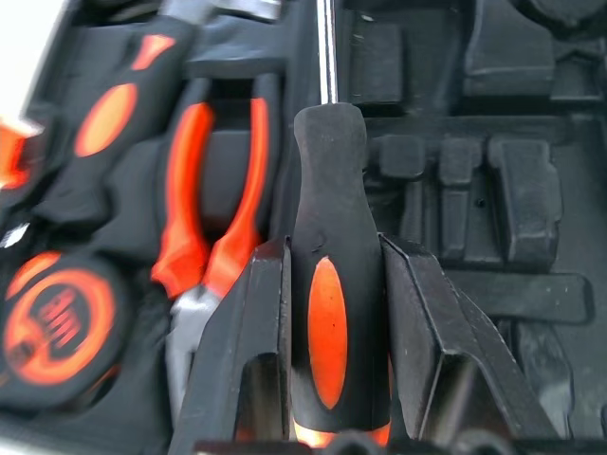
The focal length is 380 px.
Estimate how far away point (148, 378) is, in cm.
12.7
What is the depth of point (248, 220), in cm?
13.8
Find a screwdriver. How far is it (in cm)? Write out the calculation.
Location: (329, 285)
Opposite edges: (296, 223), (375, 223)
Size in the image = 375 − 296 = 79 px
Real size ≈ 1.8 cm
Depth = focal length × real size ÷ size in the image = 380 × 1.8 ÷ 79 = 8.7 cm
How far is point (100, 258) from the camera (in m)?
0.15
